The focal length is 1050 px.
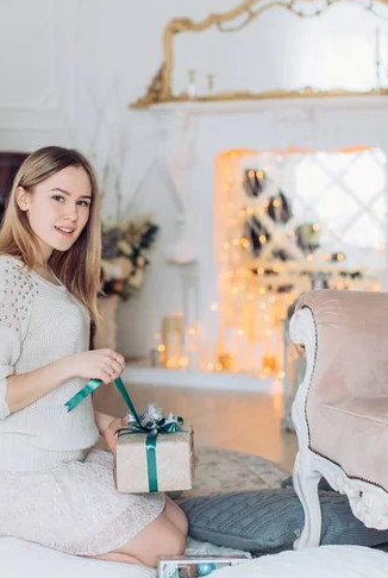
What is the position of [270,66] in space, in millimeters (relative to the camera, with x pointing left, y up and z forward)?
(-371, 1078, 5090)

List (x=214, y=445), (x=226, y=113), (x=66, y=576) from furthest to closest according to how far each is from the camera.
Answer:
(x=226, y=113) > (x=214, y=445) > (x=66, y=576)

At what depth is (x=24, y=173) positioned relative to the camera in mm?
2367

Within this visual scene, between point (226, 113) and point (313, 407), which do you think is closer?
point (313, 407)

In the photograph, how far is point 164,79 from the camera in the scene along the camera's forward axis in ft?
17.4

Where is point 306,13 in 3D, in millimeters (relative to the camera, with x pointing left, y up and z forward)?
(-535, 1310, 5010)

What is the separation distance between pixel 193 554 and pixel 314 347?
55cm

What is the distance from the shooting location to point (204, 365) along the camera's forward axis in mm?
5303

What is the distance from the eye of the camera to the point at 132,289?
5.50 m

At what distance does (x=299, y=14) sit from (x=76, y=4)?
1.20 m

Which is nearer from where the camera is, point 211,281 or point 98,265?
point 98,265

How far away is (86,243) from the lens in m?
2.48

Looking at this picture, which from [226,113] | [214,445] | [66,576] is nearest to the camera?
[66,576]

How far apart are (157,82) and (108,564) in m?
3.48

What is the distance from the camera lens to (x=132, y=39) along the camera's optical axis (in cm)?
541

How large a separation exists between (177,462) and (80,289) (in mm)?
489

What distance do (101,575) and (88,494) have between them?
0.58 feet

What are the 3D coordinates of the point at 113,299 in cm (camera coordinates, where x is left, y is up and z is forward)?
(40, -5, 528)

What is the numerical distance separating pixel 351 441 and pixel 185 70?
331cm

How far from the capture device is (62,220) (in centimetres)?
236

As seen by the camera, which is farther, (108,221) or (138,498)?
(108,221)

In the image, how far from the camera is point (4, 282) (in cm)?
227

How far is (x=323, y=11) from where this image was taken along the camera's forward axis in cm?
498
